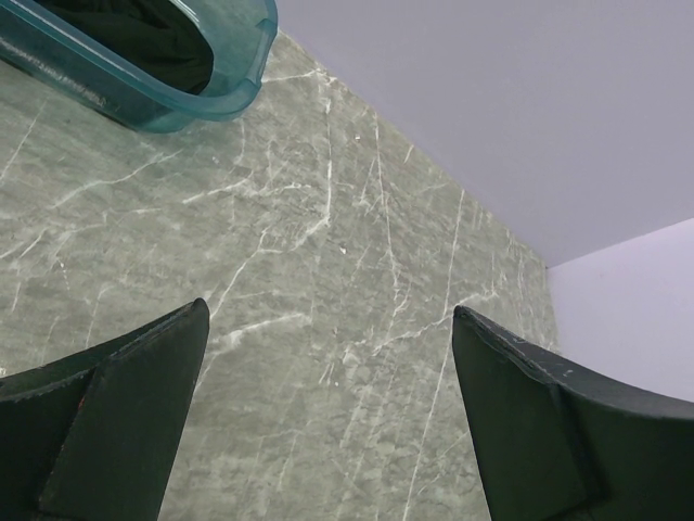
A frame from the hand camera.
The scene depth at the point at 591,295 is 90.2 cm.
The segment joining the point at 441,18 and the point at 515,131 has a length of 23.0 cm.
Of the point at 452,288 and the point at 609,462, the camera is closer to the point at 609,462.
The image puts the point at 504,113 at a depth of 66.4 cm.
